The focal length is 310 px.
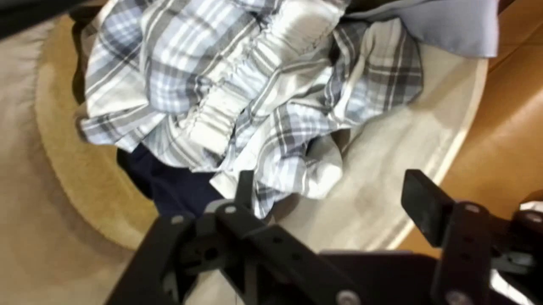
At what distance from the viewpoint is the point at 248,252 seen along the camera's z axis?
96 mm

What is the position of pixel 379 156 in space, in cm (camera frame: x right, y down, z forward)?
(8.5, 0.3, 24.9)

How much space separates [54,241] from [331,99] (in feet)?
1.028

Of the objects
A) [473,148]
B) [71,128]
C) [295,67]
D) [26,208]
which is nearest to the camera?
[295,67]

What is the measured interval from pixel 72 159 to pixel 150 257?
331 mm

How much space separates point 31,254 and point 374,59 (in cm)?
35.3

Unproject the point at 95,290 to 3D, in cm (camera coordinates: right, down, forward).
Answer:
(-19.5, 15.1, 34.2)

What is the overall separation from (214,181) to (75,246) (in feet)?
0.557

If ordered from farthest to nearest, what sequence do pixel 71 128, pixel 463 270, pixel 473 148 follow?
pixel 473 148
pixel 71 128
pixel 463 270

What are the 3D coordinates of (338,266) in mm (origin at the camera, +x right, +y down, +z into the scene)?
(19, 33, 90)

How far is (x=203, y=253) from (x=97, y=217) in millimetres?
324

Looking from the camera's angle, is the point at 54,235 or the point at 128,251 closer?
the point at 54,235

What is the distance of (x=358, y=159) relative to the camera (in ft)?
0.870

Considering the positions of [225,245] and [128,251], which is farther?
[128,251]

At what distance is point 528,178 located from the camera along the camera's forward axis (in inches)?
24.78

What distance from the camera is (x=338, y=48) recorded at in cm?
25.5

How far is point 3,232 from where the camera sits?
0.904 ft

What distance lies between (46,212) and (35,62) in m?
0.157

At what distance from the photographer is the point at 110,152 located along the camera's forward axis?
374 millimetres

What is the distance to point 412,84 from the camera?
22.9 cm

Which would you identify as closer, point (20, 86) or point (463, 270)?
point (463, 270)

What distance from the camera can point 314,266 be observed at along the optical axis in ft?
0.263

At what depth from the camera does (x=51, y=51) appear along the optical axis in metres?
0.332
